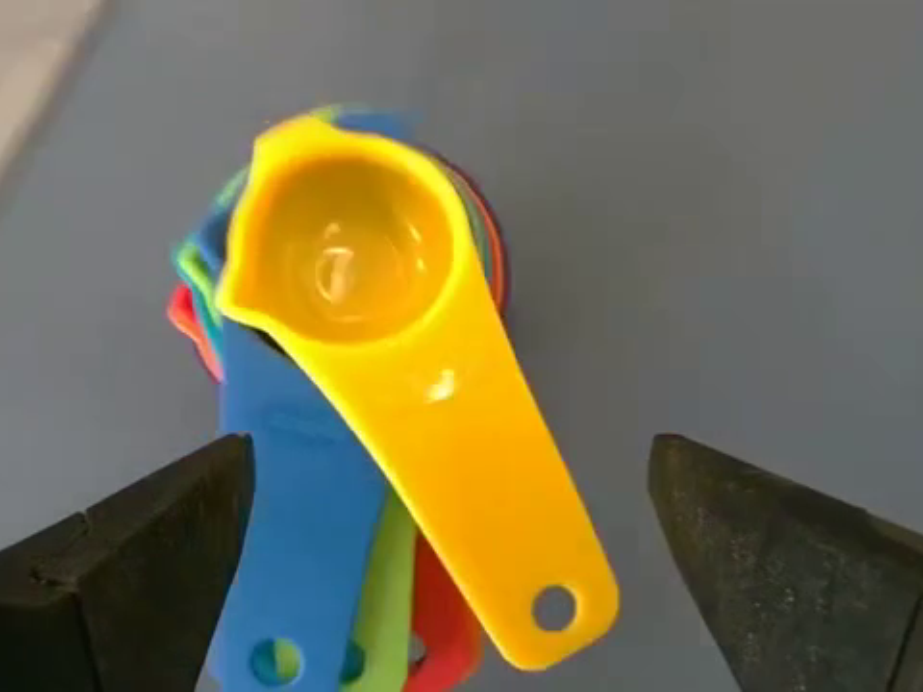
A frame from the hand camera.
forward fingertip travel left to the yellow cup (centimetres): 5
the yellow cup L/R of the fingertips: left
